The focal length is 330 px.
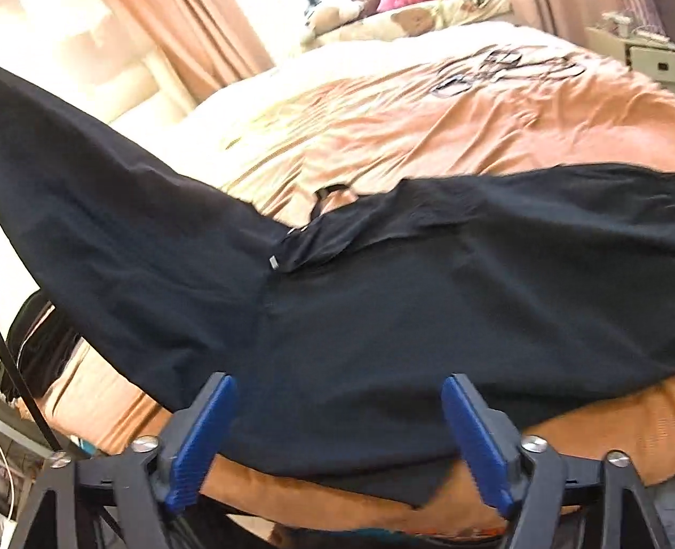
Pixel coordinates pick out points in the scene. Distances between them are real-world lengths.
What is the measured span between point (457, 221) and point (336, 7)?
4.732ft

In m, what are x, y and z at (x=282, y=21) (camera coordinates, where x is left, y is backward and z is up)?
(0.272, -1.355, 1.270)

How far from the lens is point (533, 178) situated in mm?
274

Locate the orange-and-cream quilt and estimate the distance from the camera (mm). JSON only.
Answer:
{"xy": [530, 117], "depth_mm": 436}

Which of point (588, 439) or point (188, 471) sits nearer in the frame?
point (188, 471)

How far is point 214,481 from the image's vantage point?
345 millimetres

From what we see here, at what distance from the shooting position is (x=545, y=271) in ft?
0.721

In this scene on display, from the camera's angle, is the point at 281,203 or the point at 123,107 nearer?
the point at 281,203

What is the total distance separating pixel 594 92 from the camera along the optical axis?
1.172ft

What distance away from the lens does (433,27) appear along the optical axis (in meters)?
1.152

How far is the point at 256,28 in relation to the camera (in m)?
1.360

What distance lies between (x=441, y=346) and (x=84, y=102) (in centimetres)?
147.8

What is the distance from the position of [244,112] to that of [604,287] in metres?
1.136

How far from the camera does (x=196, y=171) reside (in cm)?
90.5

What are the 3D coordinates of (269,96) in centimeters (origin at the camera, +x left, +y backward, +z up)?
(23.3, -105.1, 61.5)

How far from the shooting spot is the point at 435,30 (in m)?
1.156

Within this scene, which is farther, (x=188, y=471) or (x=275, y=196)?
(x=275, y=196)

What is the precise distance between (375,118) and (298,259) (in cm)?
39.3
